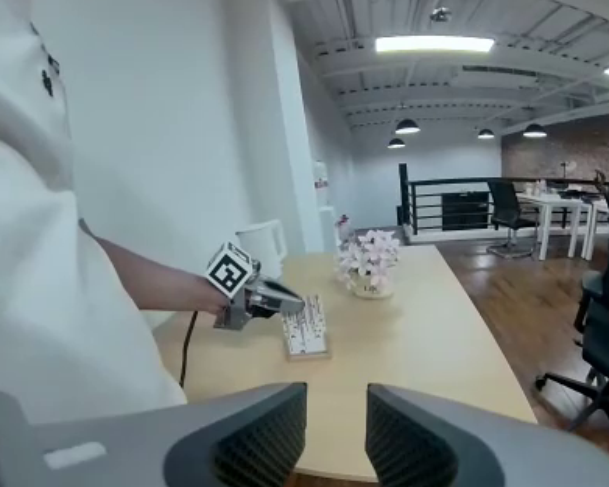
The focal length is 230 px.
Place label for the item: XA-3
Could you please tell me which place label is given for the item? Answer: The place label given for the item is XA-3.
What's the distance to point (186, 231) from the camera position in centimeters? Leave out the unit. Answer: 93
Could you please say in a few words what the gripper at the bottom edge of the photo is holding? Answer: Nothing, its jaws are empty
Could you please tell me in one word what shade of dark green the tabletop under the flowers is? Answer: Beige
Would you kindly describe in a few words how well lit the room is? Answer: Brightly and fairly evenly lit
